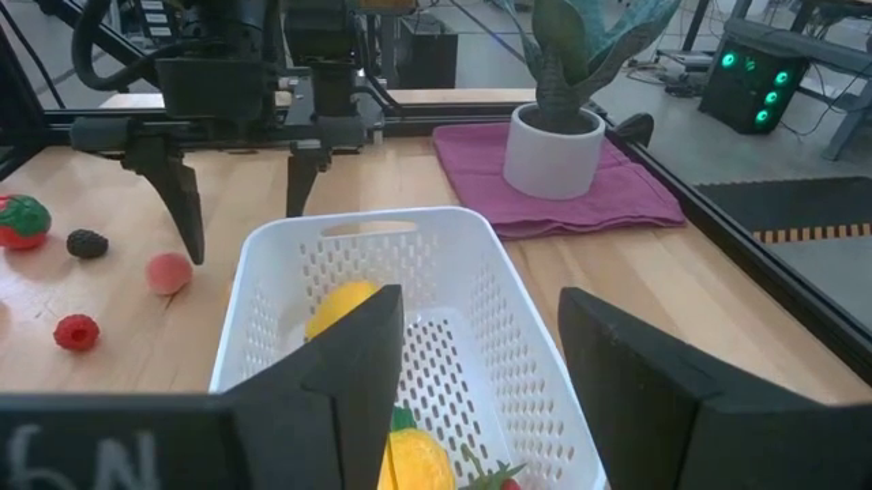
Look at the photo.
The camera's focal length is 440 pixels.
Which way the lemon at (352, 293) moves to reach the basket at (485, 392), left or right in the image: right.
Gripper direction (vertical, image) to get closer to the basket at (485, 392): down.
The way the basket at (485, 392) must go, vertically in the frame, to land at the lemon is up.
